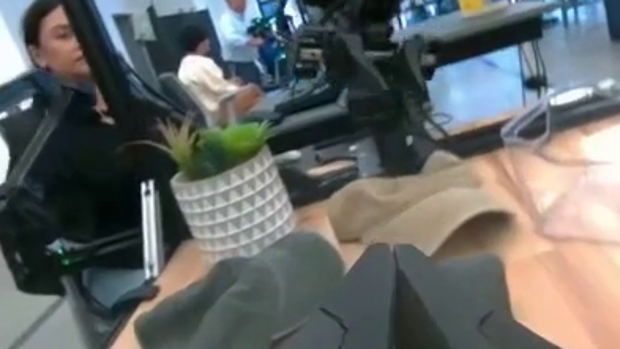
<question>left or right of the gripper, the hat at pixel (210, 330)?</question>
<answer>The hat at pixel (210, 330) is positioned to the gripper's left.</answer>
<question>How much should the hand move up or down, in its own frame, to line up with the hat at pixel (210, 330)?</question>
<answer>For the arm to point straight at the hat at pixel (210, 330), its up/down shift in the tool frame is 214 millimetres down.</answer>
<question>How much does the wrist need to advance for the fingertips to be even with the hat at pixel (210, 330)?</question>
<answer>Ignoring sideways offset, the hat at pixel (210, 330) is ahead of the fingertips along the tool axis by 260 millimetres.</answer>
